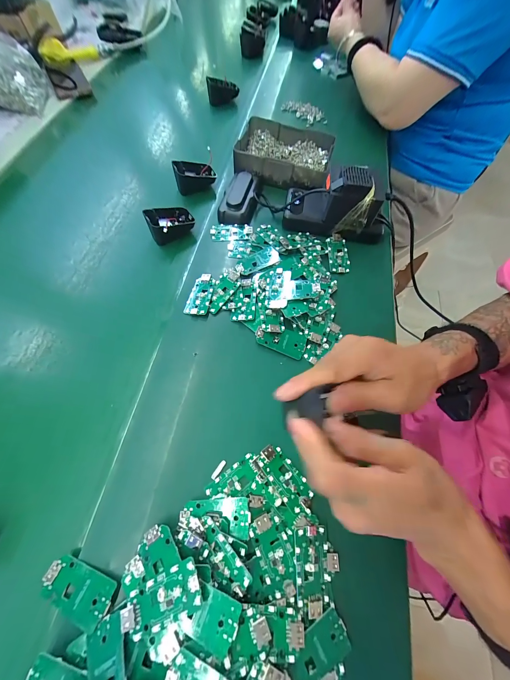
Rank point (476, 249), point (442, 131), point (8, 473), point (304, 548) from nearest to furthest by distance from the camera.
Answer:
1. point (304, 548)
2. point (442, 131)
3. point (8, 473)
4. point (476, 249)

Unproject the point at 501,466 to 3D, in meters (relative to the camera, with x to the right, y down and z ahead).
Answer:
(0.287, 0.147, 0.300)

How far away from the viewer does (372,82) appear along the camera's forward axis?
1.739ft

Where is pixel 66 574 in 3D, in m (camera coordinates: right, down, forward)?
(-0.163, 0.203, 0.223)

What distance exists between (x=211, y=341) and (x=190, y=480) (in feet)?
0.508

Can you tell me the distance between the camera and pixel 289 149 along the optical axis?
0.471 m

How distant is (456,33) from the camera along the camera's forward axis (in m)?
0.437

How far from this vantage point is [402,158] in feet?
1.861

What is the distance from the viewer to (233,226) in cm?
40.7

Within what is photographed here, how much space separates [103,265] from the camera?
402mm

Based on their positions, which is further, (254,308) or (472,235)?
(472,235)

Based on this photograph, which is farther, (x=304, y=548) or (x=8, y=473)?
(x=8, y=473)

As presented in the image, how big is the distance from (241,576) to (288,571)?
0.148 feet

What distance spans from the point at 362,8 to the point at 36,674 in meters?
1.155

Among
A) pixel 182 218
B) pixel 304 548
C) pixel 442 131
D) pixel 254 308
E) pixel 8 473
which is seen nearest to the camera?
pixel 304 548

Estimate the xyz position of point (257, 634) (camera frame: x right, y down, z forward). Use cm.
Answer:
(0.2, 22.1, 19.3)

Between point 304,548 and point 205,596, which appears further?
point 304,548

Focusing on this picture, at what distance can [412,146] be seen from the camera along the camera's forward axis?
1.808 feet

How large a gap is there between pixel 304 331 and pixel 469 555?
0.766 ft

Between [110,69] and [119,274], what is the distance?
2.397ft

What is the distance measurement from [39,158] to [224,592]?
897mm

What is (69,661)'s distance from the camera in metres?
0.196

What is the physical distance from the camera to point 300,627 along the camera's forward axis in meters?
0.205
